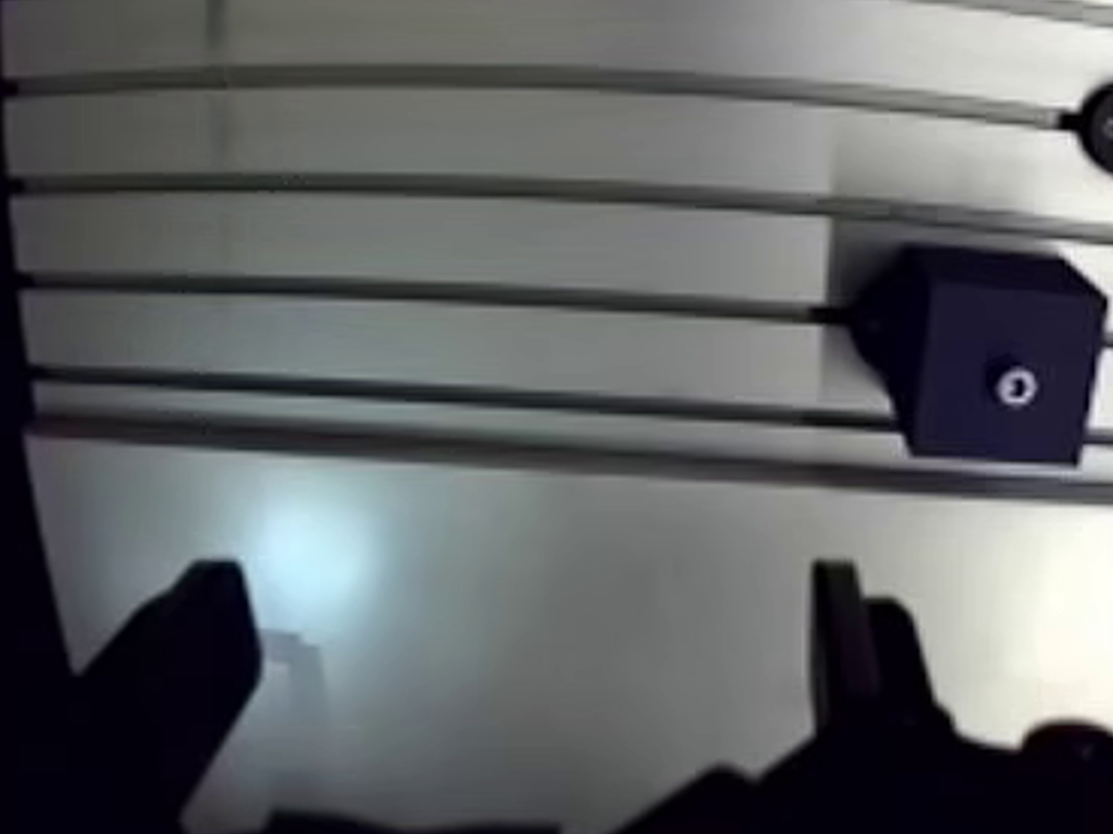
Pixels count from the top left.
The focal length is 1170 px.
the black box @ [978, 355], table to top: 0.073 m
